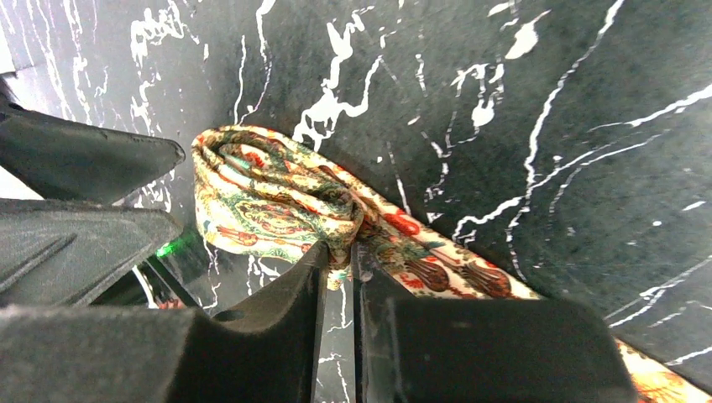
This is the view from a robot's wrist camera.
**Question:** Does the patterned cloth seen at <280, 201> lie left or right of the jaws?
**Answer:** Left!

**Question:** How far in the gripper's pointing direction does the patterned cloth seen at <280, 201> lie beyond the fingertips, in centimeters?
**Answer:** Estimated 1.1 cm.

